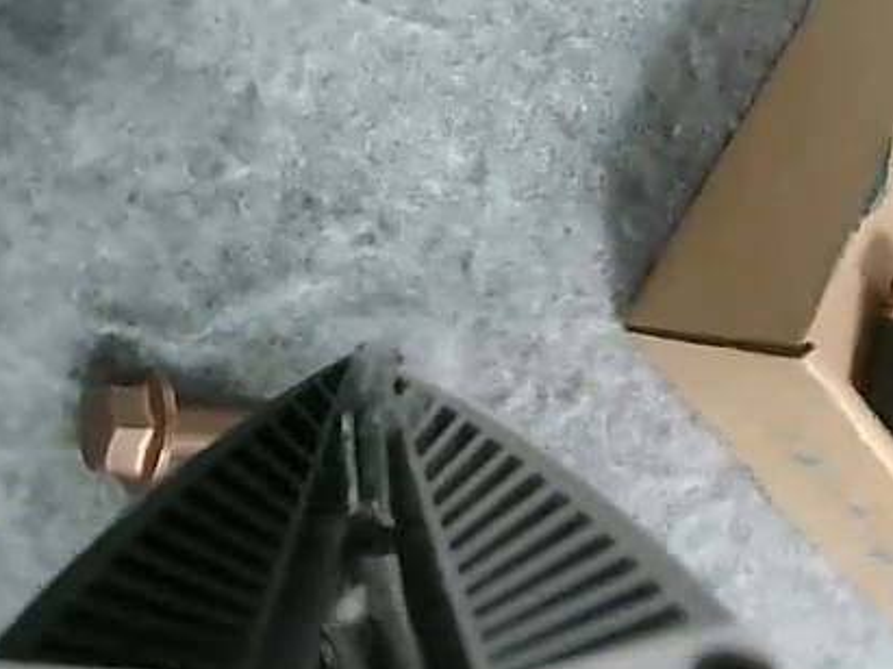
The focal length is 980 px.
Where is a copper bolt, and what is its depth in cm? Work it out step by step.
Location: (135, 431)
Edges: (133, 489), (172, 387)
Size in the image = sqrt((172 - 133)^2 + (489 - 387)^2) = 109 px
Real size: about 1.7 cm
Distance = focal length * real size / size in the image = 980 * 1.7 / 109 = 15.3 cm
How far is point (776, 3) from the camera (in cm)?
25.9
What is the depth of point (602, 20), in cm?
22.5
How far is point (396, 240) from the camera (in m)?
0.195
